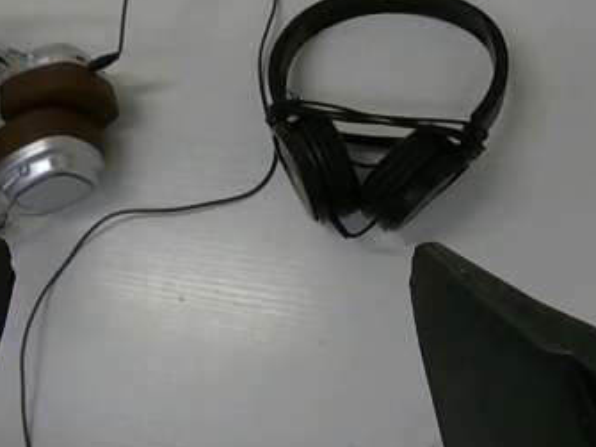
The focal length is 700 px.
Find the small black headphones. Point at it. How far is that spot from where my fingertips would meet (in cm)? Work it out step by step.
Where the fingertips would meet: at (207, 255), depth ≈ 14.9 cm
Small black headphones: at (422, 162), depth ≈ 39.0 cm
Forward = object depth − fingertip depth = 39.0 − 14.9 = 24.1 cm
Right of the fingertips ≈ 11.1 cm
Down from the fingertips ≈ -2.1 cm
Total distance = √(forward² + right² + down²) = √(24.1² + 11.1² + (-2.1)²) = 26.6 cm
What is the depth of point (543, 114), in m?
0.441
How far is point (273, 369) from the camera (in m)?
0.442
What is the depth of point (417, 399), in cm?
41.6
